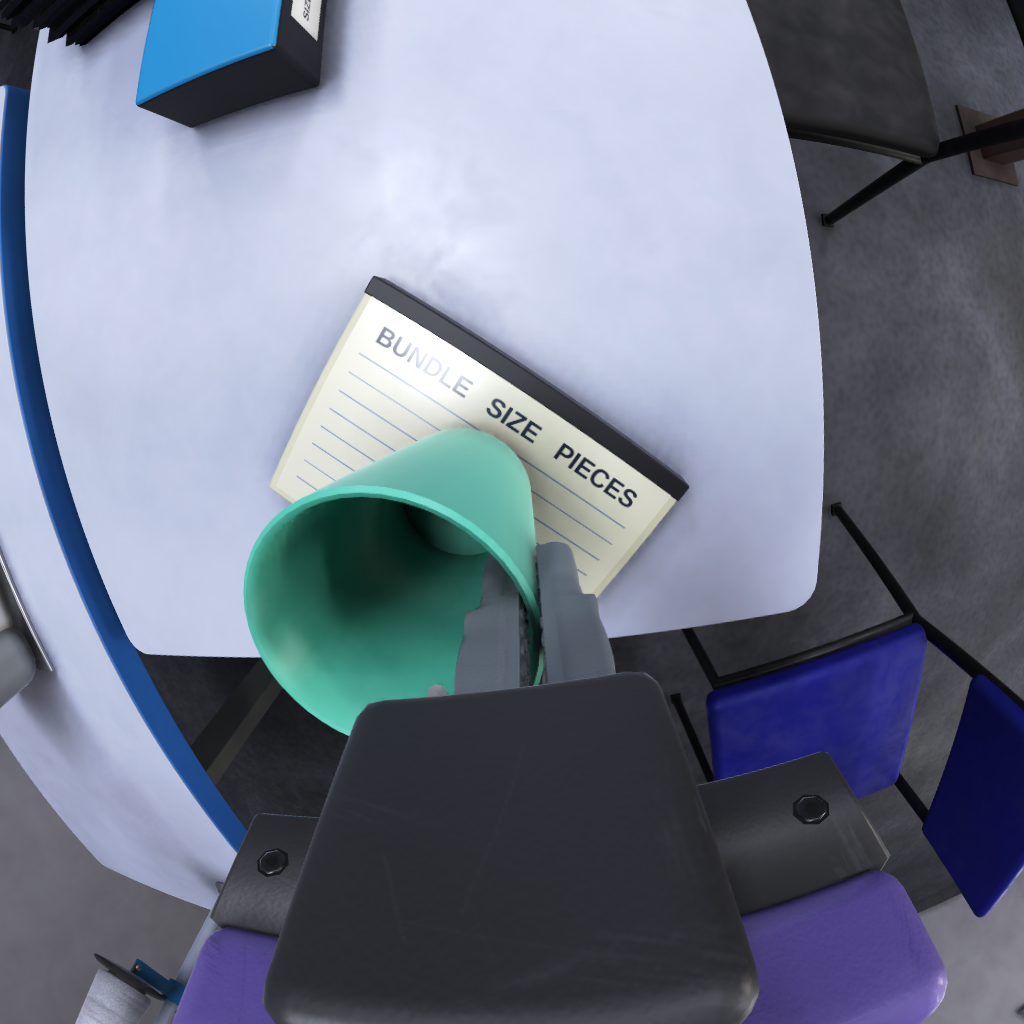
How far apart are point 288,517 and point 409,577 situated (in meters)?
0.114

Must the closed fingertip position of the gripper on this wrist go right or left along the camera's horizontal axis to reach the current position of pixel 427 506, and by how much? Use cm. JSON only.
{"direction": "left", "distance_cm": 2.7}

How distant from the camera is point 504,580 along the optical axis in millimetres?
143

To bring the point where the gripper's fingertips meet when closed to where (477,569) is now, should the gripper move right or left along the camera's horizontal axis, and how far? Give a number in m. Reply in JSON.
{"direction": "left", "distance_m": 0.023}

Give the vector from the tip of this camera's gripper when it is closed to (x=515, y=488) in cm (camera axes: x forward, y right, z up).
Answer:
(2.5, -0.5, 2.8)

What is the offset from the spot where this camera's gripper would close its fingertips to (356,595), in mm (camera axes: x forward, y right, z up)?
(35, -70, -16)

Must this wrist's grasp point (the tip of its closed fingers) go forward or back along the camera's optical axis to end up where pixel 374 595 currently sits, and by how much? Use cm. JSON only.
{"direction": "forward", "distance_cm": 4.5}

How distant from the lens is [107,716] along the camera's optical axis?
0.426m

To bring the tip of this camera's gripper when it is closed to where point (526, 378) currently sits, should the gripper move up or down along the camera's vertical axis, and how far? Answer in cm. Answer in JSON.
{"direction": "up", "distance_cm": 8.6}

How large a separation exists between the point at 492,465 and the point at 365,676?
0.302ft

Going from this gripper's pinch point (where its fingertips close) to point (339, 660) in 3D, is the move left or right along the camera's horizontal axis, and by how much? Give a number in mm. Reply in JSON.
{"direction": "left", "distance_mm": 69}

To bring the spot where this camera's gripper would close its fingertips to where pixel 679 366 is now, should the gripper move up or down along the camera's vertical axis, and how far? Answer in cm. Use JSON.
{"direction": "up", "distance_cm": 9.7}

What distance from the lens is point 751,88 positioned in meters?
0.197

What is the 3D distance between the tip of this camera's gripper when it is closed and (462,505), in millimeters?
46

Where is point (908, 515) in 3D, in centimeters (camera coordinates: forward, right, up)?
(101.8, 99.2, -0.9)

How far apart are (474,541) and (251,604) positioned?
0.140 m

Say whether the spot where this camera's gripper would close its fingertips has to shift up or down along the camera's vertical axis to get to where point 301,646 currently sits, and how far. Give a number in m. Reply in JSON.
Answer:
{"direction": "down", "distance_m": 0.028}

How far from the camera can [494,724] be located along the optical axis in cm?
4.4

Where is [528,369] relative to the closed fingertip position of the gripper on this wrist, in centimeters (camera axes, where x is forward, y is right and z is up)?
(9.2, 0.2, 9.3)

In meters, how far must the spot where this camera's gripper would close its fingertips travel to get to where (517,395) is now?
0.117
